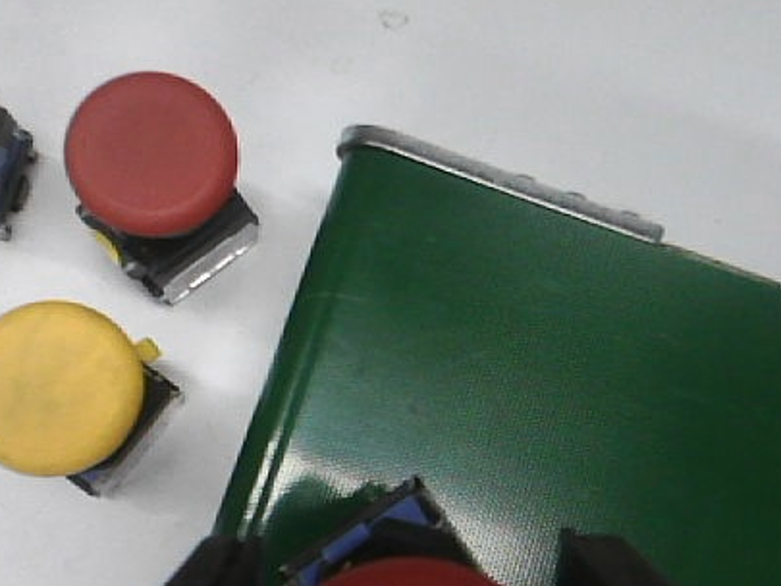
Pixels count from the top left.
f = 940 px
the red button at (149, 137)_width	37 millimetres
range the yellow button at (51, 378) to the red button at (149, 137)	58 millimetres
